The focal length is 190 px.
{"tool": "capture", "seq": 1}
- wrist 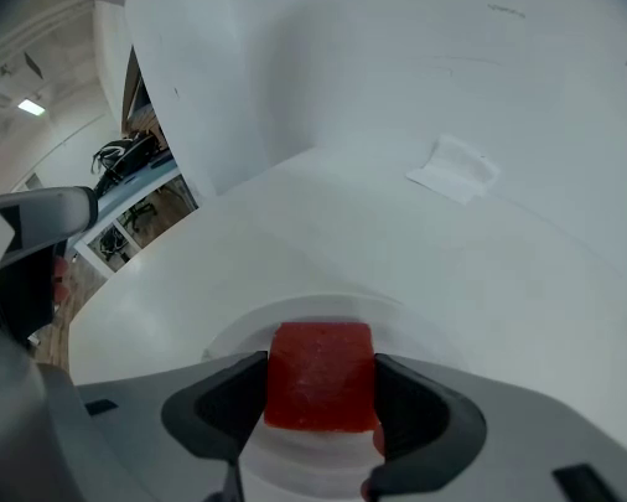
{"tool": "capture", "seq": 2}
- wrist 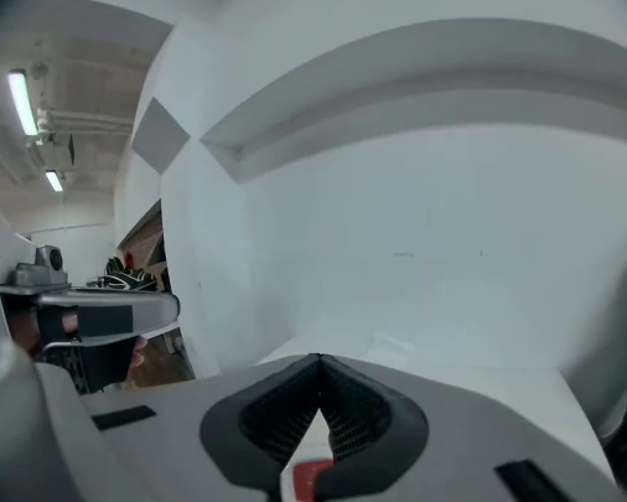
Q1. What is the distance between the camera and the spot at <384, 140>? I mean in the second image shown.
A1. Around 15.5 inches.

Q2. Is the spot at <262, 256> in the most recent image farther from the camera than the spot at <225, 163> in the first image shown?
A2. Yes.

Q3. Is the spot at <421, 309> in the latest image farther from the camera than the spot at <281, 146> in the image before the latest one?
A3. No.

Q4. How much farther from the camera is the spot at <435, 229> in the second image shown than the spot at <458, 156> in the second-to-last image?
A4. 4.8 inches.

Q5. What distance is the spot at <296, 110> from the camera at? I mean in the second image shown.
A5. Around 19.4 inches.

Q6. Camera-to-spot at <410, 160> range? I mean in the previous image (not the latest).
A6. Around 11.8 inches.

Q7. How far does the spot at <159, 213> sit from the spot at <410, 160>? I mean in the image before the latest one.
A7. Around 118.1 inches.

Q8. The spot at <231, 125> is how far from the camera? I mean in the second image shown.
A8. Around 20.4 inches.

